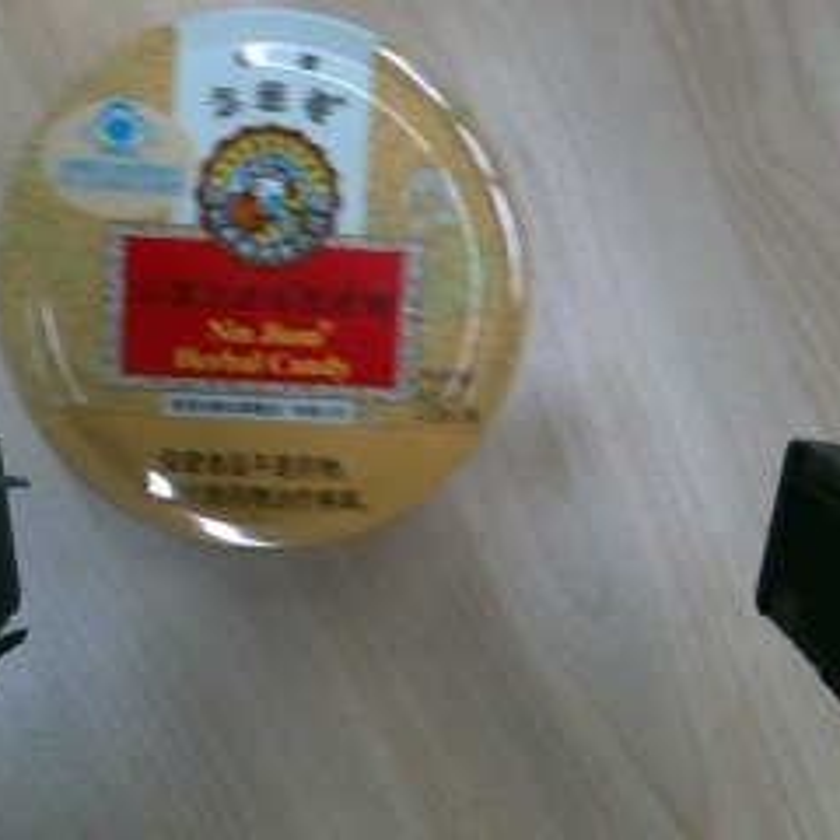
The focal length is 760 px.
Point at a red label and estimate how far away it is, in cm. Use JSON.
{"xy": [225, 323], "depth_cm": 9.8}
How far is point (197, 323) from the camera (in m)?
0.10
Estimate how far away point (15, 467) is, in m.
0.12
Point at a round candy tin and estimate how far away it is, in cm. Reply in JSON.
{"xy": [260, 278], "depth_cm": 9.7}
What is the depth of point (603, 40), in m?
0.12
